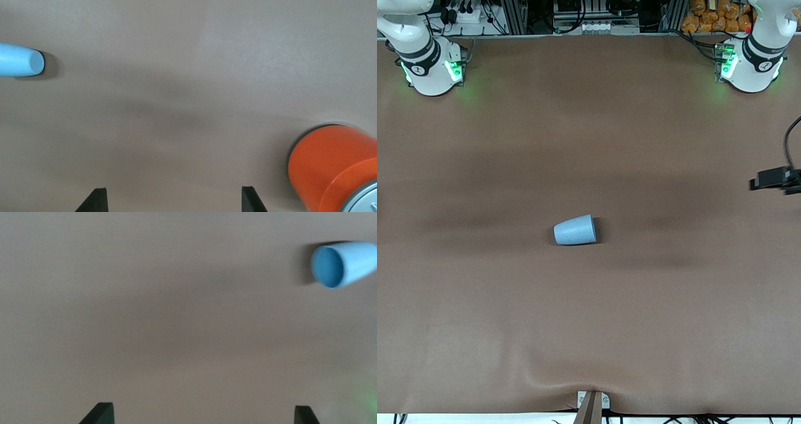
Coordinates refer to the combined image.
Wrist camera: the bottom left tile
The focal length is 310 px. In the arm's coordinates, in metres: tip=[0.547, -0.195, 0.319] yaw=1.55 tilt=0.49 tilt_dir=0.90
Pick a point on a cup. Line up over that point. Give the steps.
Cup: at (345, 263)
Going straight down, the gripper lands at: (128, 275)
Error right in the image: about 0.339 m
Error up in the image: about -0.007 m (measured parallel to the ground, though from here the point appears above the landing spot)
Image right, in the arm's axes = (cos(yaw), sin(yaw)) = (cos(1.55), sin(1.55)) = (0.021, 1.000)
Image up, in the arm's axes = (-sin(yaw), cos(yaw)) = (-1.000, 0.021)
Move = error right * image right + error up * image up = 0.339 * (0.021, 1.000) + (-0.007) * (-1.000, 0.021) = (0.014, 0.339) m
New position = tip + move = (0.547, -0.195) + (0.014, 0.339) = (0.561, 0.144) m
Length of the move = sqrt(0.014^2 + 0.339^2) = 0.339 m
Already lined up (within 0.02 m)? 0.339 >= 0.02, so no
